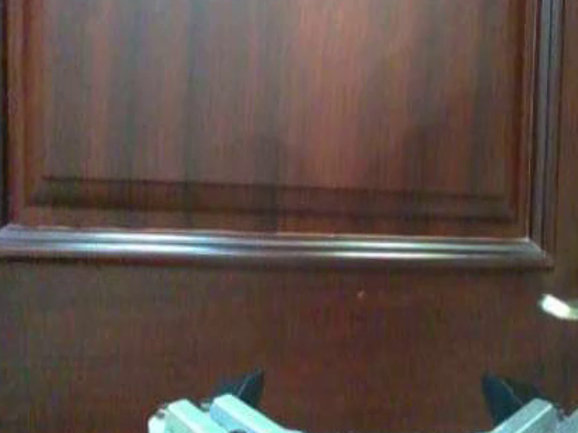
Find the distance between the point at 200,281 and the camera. Measured from the camera, the point at 200,281 is 0.374m away.
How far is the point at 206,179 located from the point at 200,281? The vector from the point at 206,179 to the point at 200,281 has a length of 0.061m.
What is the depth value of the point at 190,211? The depth of the point at 190,211 is 0.375m.
